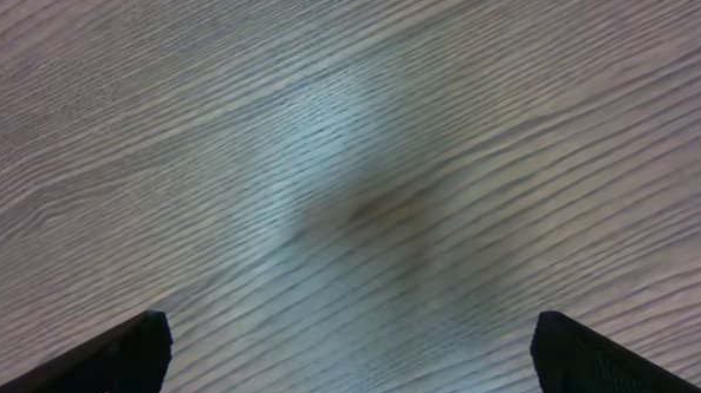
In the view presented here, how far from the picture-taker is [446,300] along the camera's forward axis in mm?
252

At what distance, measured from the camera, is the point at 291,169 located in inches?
9.70

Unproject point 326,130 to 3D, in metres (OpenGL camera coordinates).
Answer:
(-0.015, 0.042, -0.244)

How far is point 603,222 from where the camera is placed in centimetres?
24.6

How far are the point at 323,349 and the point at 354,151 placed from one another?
0.437ft

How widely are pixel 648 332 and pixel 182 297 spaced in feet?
1.010

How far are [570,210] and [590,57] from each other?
9.6 centimetres

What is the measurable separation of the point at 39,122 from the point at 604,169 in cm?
36.7

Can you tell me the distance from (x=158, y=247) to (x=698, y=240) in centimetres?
34.9

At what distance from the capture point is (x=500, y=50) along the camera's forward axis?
238 millimetres

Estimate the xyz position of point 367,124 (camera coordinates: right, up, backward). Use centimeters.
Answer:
(1.0, 4.6, -24.3)

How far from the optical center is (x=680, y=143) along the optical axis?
24.1cm

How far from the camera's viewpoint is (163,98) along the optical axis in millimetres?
244

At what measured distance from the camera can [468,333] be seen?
25.4 cm

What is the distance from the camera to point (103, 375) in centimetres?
7.1

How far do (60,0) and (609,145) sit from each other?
0.361 m

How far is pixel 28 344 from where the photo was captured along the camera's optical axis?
0.853ft

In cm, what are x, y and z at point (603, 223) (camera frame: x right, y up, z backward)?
(16.2, -1.7, -24.6)
